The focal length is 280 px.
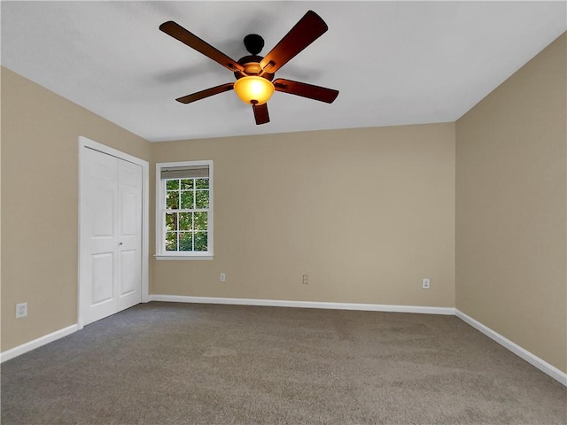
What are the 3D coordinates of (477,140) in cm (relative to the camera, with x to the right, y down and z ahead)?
(214, -79, 312)

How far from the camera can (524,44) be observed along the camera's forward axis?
6.93ft

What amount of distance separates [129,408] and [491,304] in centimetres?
323

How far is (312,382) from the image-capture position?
6.71 ft

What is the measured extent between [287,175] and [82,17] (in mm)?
2704

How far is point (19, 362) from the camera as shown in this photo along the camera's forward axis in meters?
2.32

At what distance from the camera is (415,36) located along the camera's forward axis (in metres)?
2.03

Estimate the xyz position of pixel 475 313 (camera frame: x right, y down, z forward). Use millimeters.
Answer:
(2122, 1123, 3146)

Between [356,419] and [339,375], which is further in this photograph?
[339,375]

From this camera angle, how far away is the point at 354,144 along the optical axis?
392cm

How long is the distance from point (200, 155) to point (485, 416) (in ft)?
13.6

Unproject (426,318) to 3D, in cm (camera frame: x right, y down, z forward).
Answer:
(174, 129, 346)

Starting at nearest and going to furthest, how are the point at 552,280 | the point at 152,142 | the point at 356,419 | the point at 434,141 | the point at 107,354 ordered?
1. the point at 356,419
2. the point at 552,280
3. the point at 107,354
4. the point at 434,141
5. the point at 152,142

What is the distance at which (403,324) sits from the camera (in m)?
3.24

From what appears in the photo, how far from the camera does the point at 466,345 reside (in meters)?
2.65

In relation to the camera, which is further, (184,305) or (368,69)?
(184,305)

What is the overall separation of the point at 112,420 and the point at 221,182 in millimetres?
3052

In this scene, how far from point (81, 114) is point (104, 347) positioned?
97.0 inches

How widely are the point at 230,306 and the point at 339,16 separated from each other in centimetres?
354

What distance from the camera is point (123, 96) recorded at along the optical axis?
9.64 ft

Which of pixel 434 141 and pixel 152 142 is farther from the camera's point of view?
pixel 152 142

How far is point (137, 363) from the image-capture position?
91.1 inches

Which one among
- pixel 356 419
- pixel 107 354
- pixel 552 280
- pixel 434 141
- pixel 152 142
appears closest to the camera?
pixel 356 419
